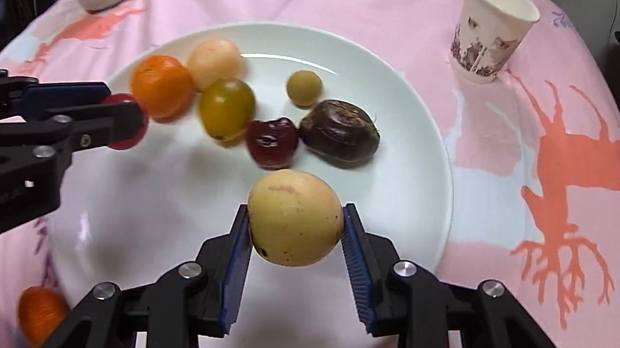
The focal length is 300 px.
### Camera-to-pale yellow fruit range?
0.098 m

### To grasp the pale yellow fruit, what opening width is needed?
0.034 m

